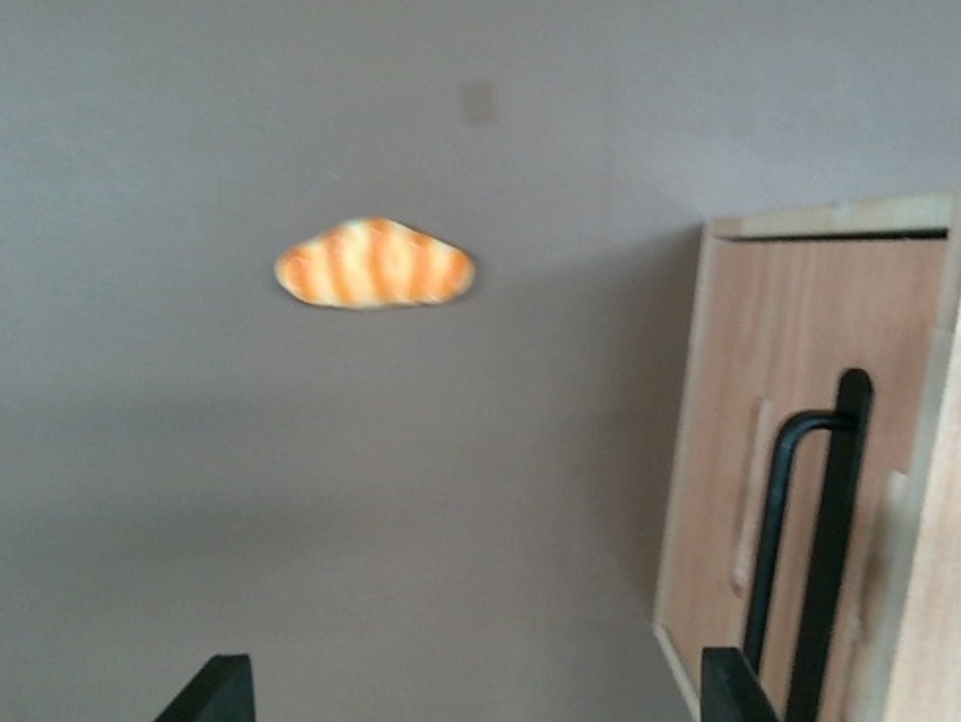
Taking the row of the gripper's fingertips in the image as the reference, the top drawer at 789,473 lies above it.
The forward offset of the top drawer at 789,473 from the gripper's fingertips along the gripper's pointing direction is 6.9 inches.
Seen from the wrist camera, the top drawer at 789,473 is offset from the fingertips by 5.1 inches right.
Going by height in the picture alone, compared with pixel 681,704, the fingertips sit higher.
